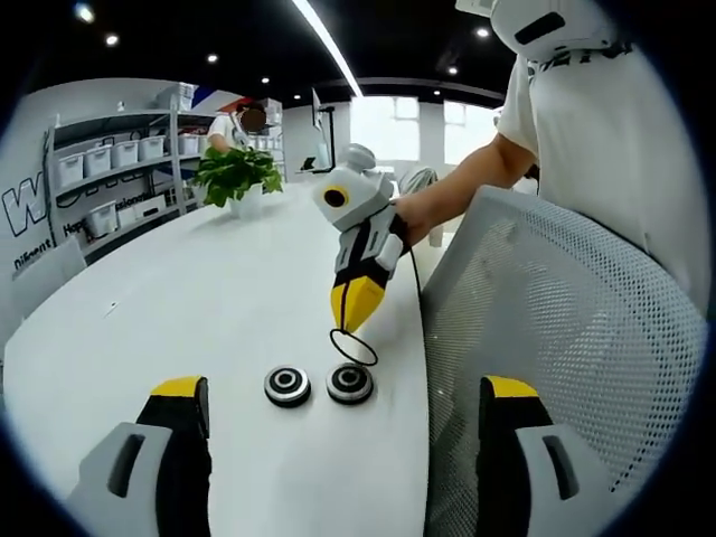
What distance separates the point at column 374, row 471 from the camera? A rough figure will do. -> Roughly 13 centimeters
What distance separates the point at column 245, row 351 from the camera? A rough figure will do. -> Roughly 25 centimeters
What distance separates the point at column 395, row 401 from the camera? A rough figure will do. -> Roughly 20 centimeters
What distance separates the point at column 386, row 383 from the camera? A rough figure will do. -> Roughly 22 centimeters
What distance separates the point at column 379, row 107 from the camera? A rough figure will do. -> Roughly 459 centimeters
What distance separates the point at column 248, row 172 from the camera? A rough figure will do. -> Roughly 76 centimeters
